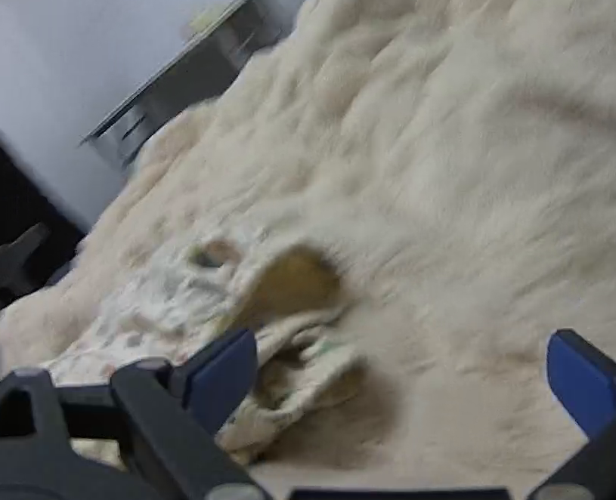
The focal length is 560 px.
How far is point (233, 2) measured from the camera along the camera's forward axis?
2.153 metres

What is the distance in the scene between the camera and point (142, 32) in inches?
97.28

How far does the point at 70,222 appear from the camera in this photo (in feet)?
8.327

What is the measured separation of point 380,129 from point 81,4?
8.553 ft

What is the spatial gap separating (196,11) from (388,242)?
2.300 meters

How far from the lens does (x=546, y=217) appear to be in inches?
10.33

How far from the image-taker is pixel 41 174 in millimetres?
2583

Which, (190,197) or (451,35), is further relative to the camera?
(190,197)

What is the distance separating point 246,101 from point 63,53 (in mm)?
2033

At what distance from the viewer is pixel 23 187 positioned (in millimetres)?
2411

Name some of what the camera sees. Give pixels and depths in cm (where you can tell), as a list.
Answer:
- printed garment [201,317]
- fluffy bed [533,166]: 28.4 cm

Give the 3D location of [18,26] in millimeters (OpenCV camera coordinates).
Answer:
(-1673, -1187, 2667)

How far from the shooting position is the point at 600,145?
0.908ft

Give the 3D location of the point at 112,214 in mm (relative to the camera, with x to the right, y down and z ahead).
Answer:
(-518, -87, 1421)

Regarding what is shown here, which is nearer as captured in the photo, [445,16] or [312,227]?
[312,227]

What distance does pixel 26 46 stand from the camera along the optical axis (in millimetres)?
2680

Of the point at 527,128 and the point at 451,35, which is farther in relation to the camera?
the point at 451,35

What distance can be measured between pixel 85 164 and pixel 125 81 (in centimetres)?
47.9
